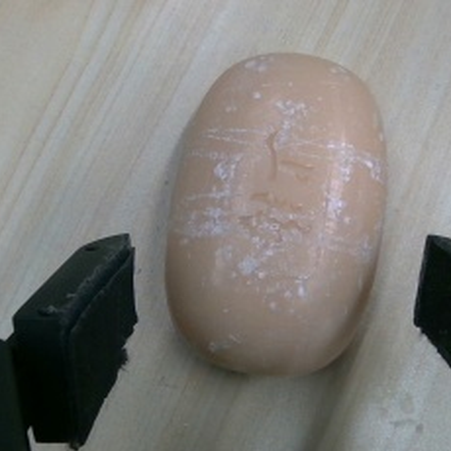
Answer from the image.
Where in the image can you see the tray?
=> I don't see any tray in this image.
